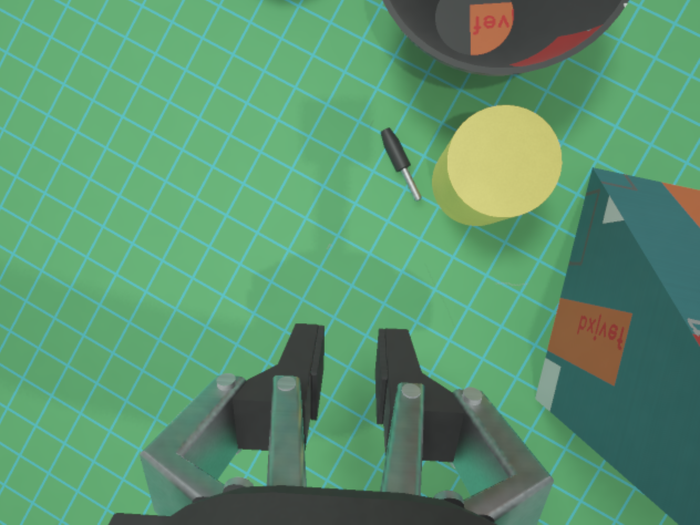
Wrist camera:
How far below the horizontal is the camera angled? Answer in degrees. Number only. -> 86
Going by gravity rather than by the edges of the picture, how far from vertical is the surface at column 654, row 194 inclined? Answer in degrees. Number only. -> 38
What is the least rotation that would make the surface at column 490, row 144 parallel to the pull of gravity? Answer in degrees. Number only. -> 90
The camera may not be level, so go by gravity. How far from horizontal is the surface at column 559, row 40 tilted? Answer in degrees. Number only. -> 61
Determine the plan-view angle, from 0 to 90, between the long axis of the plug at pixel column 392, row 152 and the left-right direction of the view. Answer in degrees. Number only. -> 65
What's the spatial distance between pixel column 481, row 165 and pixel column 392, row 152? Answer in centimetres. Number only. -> 5.3
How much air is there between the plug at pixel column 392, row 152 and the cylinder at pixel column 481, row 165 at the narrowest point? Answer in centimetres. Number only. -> 0.7
